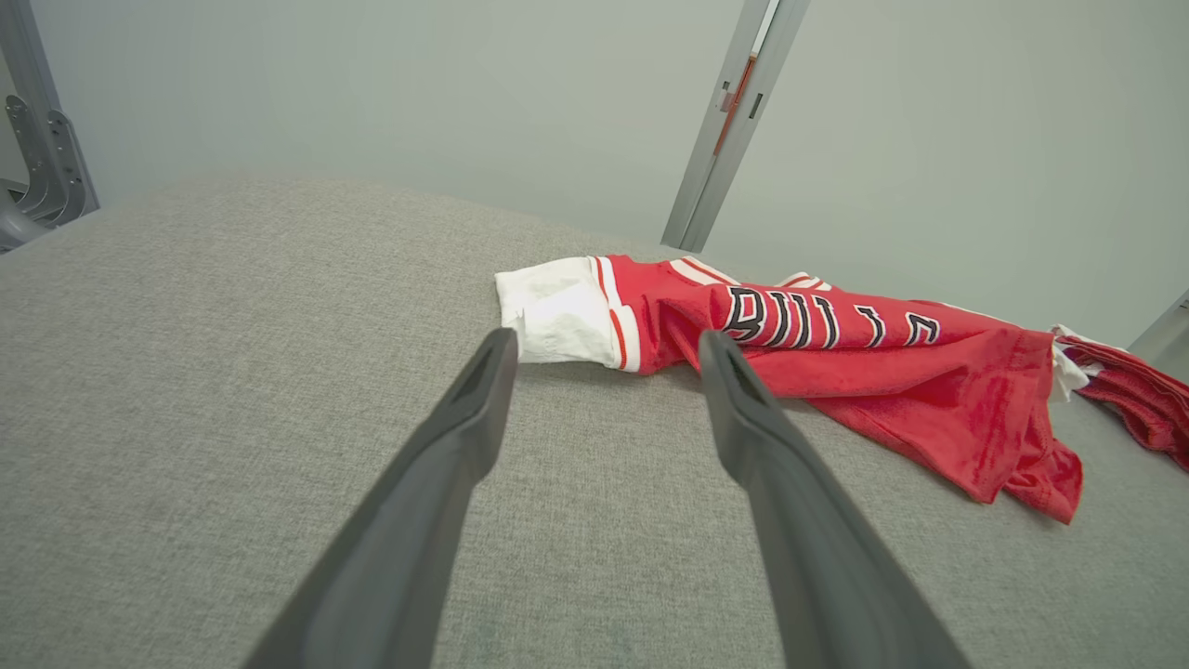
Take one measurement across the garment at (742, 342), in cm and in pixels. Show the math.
Actual span ~ 36.3 cm
Edges: (497, 275), (1051, 427)
Span in pixels = sqrt((1051 - 497)**2 + (427 - 275)**2) = 574 px
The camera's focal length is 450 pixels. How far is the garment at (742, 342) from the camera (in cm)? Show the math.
Depth = focal length * actual span / span in pixels = 450 * 36.3 / 574 = 28.5 cm
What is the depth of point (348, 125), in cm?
67.3
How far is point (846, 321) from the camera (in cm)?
27.4
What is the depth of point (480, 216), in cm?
40.6
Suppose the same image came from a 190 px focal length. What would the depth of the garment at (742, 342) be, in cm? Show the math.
Depth = focal length * actual span / span in pixels = 190 * 36.3 / 574 = 12.0 cm
